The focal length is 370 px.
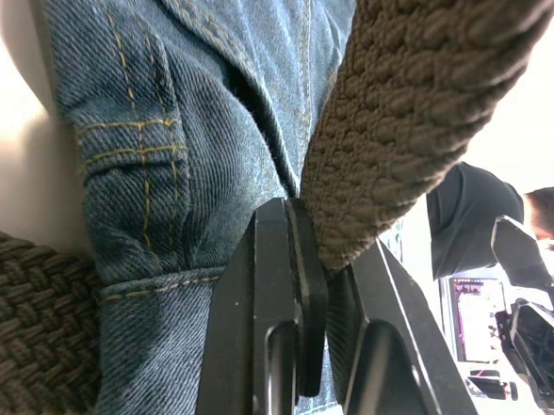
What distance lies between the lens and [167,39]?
94 millimetres

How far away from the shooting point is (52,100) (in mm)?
81

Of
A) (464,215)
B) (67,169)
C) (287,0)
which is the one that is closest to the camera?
(67,169)

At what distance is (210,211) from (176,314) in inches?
1.09

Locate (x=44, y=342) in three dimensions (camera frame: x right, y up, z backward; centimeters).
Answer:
(-4.7, -2.7, -7.2)

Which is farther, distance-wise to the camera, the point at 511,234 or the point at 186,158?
the point at 511,234

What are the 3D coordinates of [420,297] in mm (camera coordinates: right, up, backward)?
(24, -15, -62)

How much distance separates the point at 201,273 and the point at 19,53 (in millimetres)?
63

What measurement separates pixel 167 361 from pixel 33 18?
8.1 cm

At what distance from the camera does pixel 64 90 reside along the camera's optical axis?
80 millimetres

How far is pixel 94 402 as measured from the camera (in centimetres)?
7.6

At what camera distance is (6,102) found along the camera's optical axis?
7.4 centimetres

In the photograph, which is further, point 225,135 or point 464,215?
point 464,215

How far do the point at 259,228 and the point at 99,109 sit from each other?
1.79 inches

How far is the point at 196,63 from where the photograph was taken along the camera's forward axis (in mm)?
98

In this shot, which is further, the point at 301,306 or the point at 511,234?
the point at 511,234

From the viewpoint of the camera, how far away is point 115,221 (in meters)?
0.081

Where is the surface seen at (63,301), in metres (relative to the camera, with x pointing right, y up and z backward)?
(-0.045, -0.020, -0.076)

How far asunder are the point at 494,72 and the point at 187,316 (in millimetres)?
76

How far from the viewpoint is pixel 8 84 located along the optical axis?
2.93 inches

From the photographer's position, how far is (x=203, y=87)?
0.315ft

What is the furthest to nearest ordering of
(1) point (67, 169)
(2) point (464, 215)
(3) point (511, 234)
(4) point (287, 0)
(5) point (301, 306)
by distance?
1. (2) point (464, 215)
2. (3) point (511, 234)
3. (4) point (287, 0)
4. (1) point (67, 169)
5. (5) point (301, 306)

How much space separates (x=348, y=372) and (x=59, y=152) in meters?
0.076
